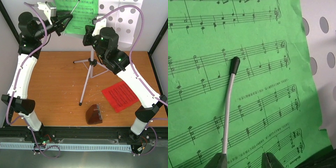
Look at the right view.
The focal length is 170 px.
Q: how far are the fingertips from the white perforated plate located at (x=331, y=38), in mm?
195
